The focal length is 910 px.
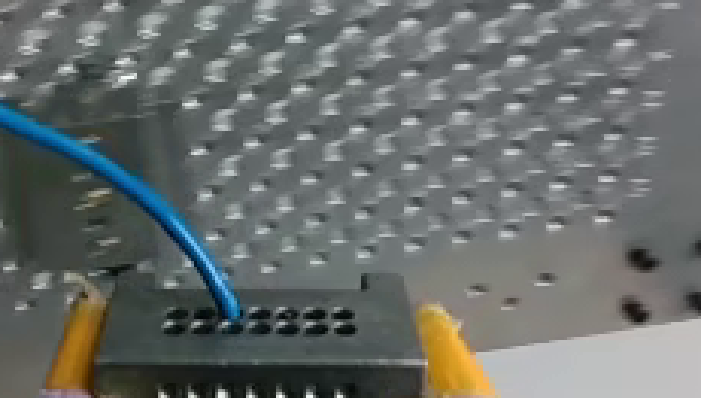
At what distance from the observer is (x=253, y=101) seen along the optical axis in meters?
0.324

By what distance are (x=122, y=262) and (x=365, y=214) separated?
0.543ft

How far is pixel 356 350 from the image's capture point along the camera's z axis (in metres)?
0.113

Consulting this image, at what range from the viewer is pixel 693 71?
0.360m

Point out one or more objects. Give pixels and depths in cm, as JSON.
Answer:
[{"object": "grey holder block", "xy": [74, 195], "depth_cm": 19.8}, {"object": "grey connector", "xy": [256, 341], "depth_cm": 11.4}]

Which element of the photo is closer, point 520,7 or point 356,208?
point 520,7

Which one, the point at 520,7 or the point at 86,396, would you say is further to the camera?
the point at 520,7

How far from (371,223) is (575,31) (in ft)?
0.339

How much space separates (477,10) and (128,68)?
123mm

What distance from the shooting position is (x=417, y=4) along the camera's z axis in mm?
319

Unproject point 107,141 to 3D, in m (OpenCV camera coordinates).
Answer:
(-0.052, -0.013, 0.193)

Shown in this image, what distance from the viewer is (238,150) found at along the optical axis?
0.334m

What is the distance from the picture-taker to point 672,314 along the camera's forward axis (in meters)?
0.429

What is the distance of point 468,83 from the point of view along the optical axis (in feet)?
1.119

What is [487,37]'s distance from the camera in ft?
1.091

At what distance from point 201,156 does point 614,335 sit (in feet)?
0.707

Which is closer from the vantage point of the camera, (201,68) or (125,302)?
(125,302)

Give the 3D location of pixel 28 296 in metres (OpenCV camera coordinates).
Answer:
(-0.127, 0.038, 0.350)
